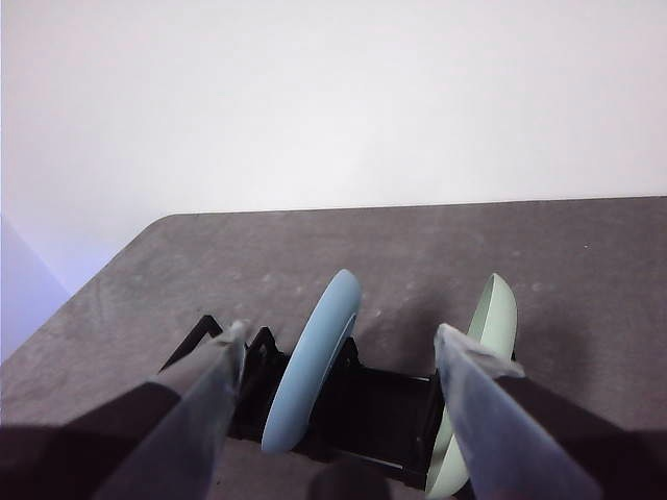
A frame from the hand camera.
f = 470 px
Does the gap between the lens and the rack at <365, 411> exceed 30 inches? If something is missing from the image, reply 'unknown'. no
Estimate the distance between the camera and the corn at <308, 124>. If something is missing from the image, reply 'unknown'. unknown
quick q: point <74, 209> farther from cam than point <544, 153>? yes
Which is further off, the green plate or point <77, 163>? If something is missing from the image, reply 'unknown'. That's point <77, 163>.
Out of point <263, 116> and the blue plate, which one is the farther away? If something is missing from the image, reply 'unknown'. point <263, 116>
